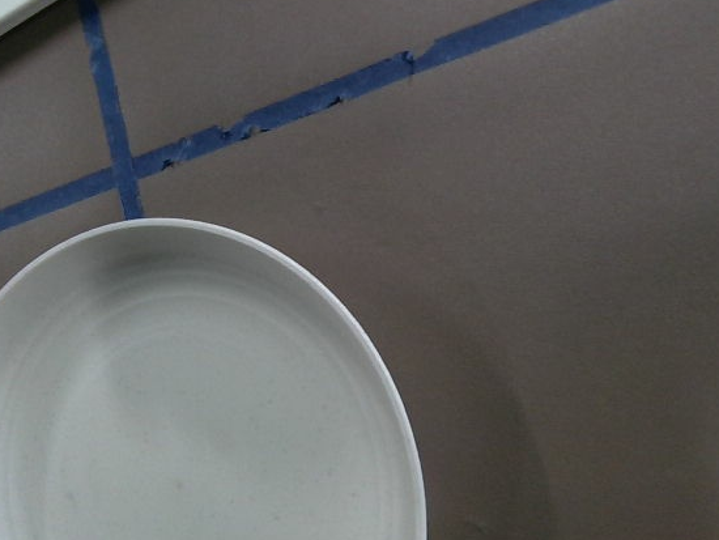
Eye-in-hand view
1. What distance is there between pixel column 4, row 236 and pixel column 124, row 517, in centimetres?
13.4 cm.
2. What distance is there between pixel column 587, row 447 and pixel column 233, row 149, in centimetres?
16.8 cm.
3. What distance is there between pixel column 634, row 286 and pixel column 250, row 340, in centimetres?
13.6 cm.
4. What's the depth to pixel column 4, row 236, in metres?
0.266 m.
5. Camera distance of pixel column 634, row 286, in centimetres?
19.9 cm.
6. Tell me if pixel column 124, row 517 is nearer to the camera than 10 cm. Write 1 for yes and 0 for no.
0
